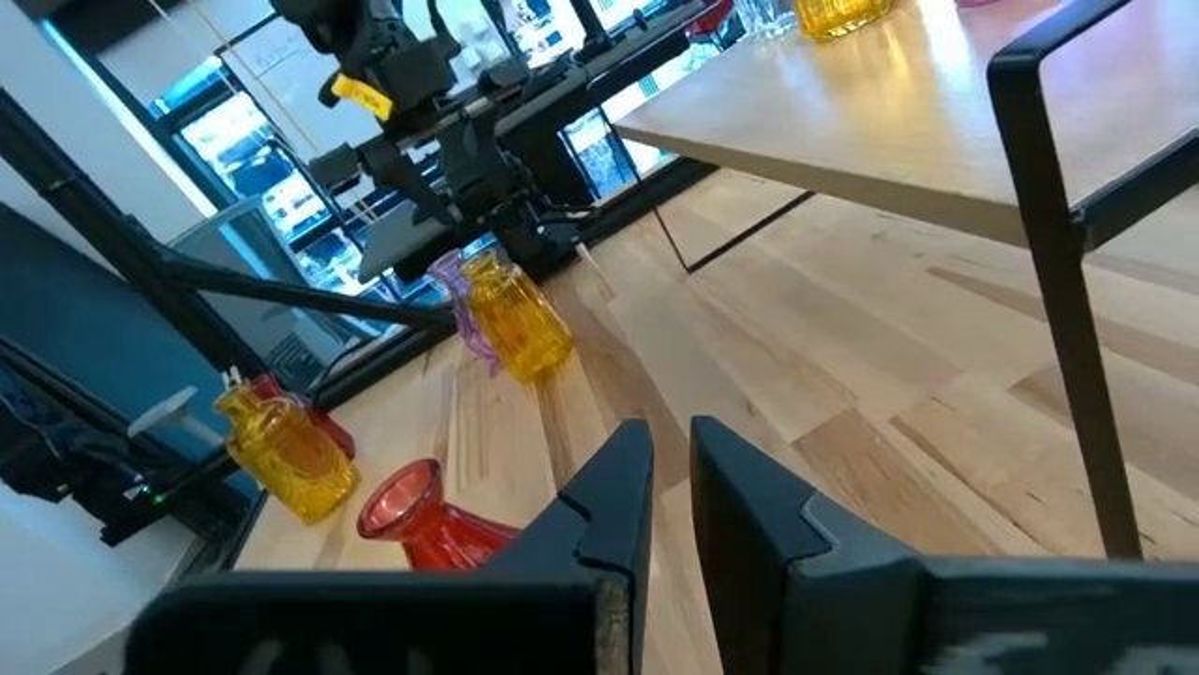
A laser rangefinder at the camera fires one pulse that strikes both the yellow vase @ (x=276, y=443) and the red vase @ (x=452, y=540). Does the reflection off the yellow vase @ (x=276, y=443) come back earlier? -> no
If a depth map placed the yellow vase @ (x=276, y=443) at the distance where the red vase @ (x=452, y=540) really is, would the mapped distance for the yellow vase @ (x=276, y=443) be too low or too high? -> too low
